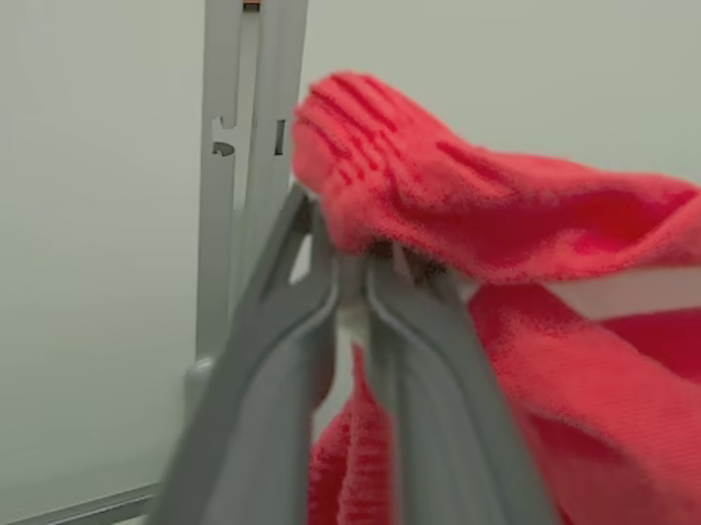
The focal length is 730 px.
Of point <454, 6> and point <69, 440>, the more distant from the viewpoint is point <69, 440>.
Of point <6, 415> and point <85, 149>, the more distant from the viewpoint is point <6, 415>.
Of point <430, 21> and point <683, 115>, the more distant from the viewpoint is point <683, 115>.
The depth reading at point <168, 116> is 23.1 inches.
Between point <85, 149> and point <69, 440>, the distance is 12.5 inches.
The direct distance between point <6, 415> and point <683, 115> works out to 30.6 inches.
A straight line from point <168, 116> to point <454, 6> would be 10.6 inches long.
